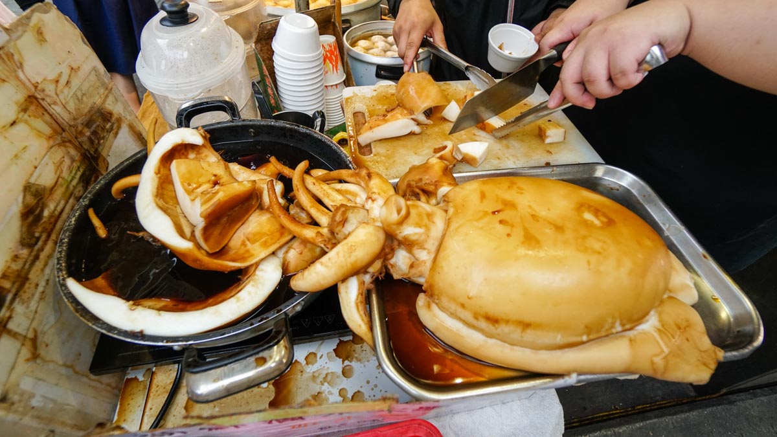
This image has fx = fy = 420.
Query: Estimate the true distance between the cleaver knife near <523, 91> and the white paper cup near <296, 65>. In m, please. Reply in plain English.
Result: It's about 0.359 metres.
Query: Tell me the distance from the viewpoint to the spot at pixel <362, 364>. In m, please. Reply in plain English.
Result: 0.498 metres, roughly.
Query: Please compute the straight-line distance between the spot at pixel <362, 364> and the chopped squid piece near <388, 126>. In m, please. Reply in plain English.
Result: Around 0.382 metres.
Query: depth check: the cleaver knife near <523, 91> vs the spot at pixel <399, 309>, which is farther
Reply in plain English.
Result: The farther one is the cleaver knife near <523, 91>.
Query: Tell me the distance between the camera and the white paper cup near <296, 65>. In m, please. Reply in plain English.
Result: I'd estimate 0.674 metres.
